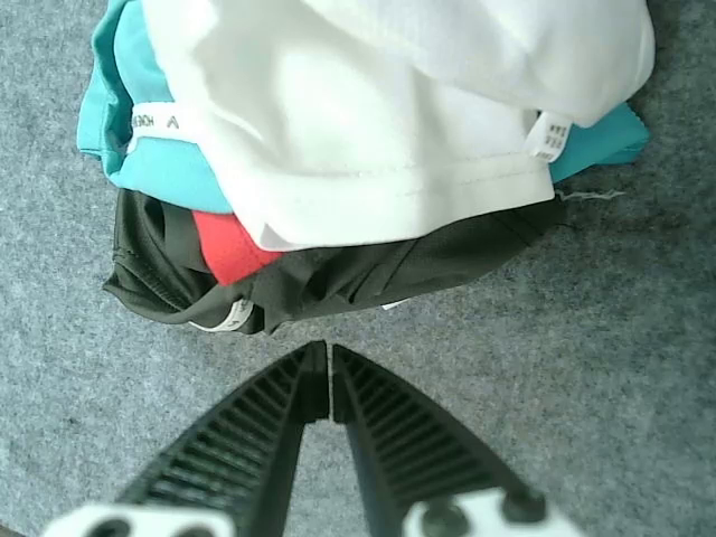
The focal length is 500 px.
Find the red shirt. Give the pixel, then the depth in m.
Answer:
(229, 246), 0.127 m

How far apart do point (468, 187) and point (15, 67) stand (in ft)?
0.900

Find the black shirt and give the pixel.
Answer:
(369, 274)

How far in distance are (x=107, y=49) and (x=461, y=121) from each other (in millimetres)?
140

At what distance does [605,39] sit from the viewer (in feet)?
0.403

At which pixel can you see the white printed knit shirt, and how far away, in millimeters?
(369,102), 116 millimeters

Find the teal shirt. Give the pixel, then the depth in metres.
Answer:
[147, 158], 0.160 metres

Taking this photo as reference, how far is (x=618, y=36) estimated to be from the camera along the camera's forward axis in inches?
5.04

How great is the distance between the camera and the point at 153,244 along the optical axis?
0.230 metres

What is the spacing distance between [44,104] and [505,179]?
0.835 feet

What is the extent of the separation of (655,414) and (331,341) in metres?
0.136

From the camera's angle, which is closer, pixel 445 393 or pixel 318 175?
pixel 318 175

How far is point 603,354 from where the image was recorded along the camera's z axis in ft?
0.672

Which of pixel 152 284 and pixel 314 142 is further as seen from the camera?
pixel 152 284

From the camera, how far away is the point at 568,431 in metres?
0.209

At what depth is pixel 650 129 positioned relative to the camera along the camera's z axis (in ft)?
0.645

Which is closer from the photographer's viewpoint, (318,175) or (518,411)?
(318,175)

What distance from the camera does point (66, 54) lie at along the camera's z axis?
0.878 feet

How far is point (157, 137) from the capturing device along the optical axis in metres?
0.152

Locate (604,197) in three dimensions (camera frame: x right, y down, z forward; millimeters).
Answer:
(99, -29, 202)

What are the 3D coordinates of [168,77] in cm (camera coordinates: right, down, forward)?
(-3.7, -3.8, 10.0)
